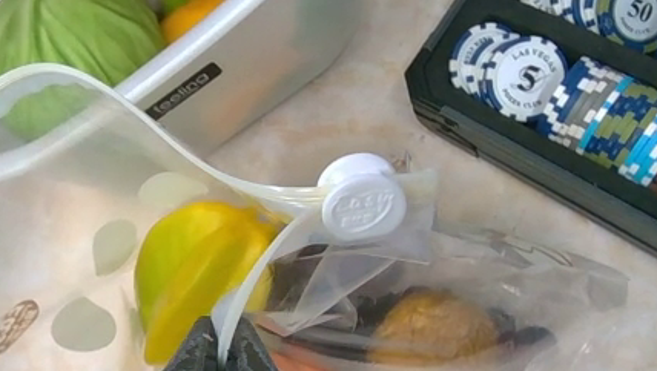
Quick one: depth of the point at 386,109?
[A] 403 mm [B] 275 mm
A
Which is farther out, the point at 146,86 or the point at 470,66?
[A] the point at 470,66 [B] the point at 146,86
A
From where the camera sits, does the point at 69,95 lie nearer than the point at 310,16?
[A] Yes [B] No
A
